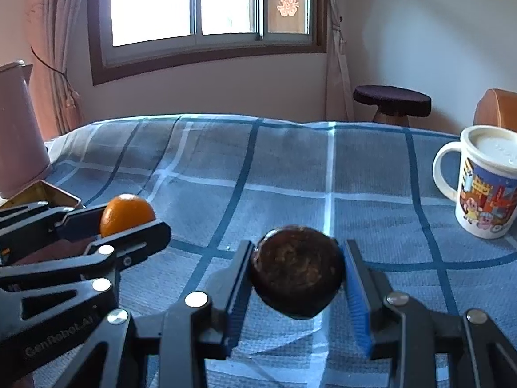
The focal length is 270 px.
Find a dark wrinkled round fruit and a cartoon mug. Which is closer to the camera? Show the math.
Dark wrinkled round fruit: pixel (295, 264), depth ≈ 10.2 cm
Cartoon mug: pixel (499, 166), depth ≈ 19.0 cm
Comparison: 10.2 < 19.0
Closer to the camera: dark wrinkled round fruit
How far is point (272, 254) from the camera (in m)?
0.10
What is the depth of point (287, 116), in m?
2.07
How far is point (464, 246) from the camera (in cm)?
22.8
